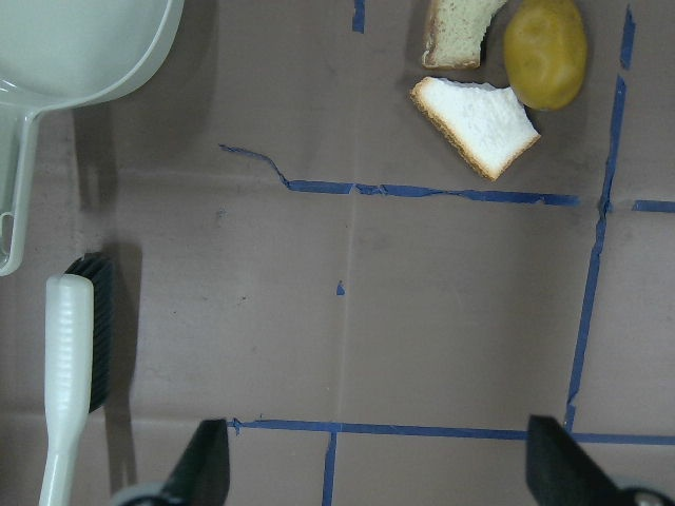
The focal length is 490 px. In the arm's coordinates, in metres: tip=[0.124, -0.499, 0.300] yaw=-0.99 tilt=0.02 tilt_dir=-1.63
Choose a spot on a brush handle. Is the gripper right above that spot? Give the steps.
Brush handle: at (69, 315)
Going straight down, the gripper lands at: (348, 274)
Gap right in the image ≈ -0.235 m
Gap up in the image ≈ -0.019 m
Image right, in the arm's axes = (cos(yaw), sin(yaw)) = (cos(-0.99), sin(-0.99)) = (0.549, -0.836)
Image up, in the arm's axes = (-sin(yaw), cos(yaw)) = (0.836, 0.549)
Move = gap right × image right + gap up × image up = -0.235 × (0.549, -0.836) + (-0.019) × (0.836, 0.549) = (-0.145, 0.186) m
Goal = tip + move = (0.124, -0.499) + (-0.145, 0.186) = (-0.021, -0.313) m
Distance to move = √((-0.145)² + 0.186²) = 0.236 m
Lined up (within 0.02 m)? 0.236 ≥ 0.02, so no
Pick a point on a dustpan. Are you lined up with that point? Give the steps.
Dustpan: at (71, 53)
Going straight down, the gripper lands at: (348, 274)
Gap right in the image ≈ -0.237 m
Gap up in the image ≈ 0.204 m
Image right, in the arm's axes = (cos(yaw), sin(yaw)) = (cos(-0.99), sin(-0.99)) = (0.549, -0.836)
Image up, in the arm's axes = (-sin(yaw), cos(yaw)) = (0.836, 0.549)
Move = gap right × image right + gap up × image up = -0.237 × (0.549, -0.836) + 0.204 × (0.836, 0.549) = (0.040, 0.310) m
Goal = tip + move = (0.124, -0.499) + (0.040, 0.310) = (0.164, -0.189) m
Distance to move = √(0.040² + 0.310²) = 0.313 m
Lined up (within 0.02 m)? 0.313 ≥ 0.02, so no
